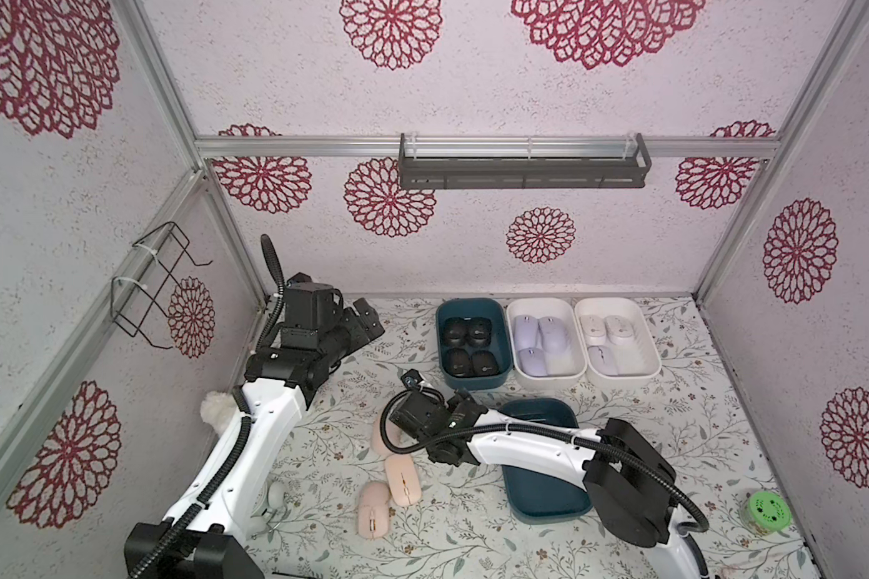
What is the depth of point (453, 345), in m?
1.127
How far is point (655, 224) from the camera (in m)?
1.120
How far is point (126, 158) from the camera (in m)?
0.778
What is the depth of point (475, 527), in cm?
86.3
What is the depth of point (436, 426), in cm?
70.4
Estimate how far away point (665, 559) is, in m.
0.582
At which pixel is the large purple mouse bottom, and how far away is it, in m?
(555, 332), 1.121 m
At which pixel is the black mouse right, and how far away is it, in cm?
(451, 330), 113.0 cm
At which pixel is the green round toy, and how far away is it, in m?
(766, 511), 0.830 m
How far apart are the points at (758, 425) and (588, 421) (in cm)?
39.2
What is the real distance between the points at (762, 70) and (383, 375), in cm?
96.0
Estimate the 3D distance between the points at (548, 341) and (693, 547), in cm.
60.6
